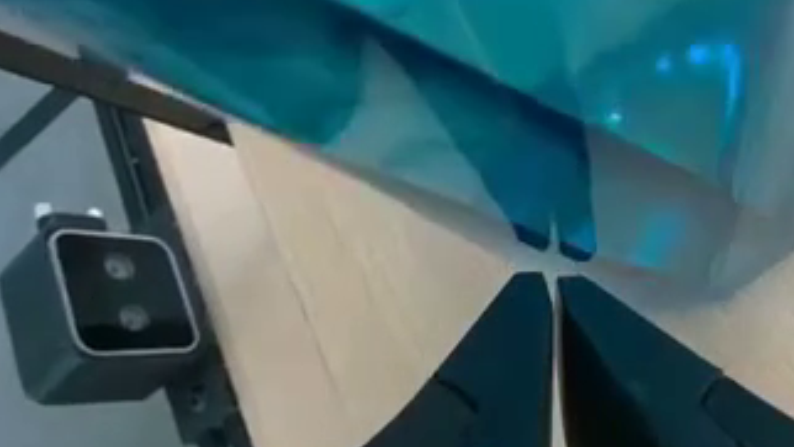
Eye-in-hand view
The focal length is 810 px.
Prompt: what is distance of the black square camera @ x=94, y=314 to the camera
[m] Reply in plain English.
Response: The black square camera @ x=94, y=314 appears at a camera distance of 0.232 m.

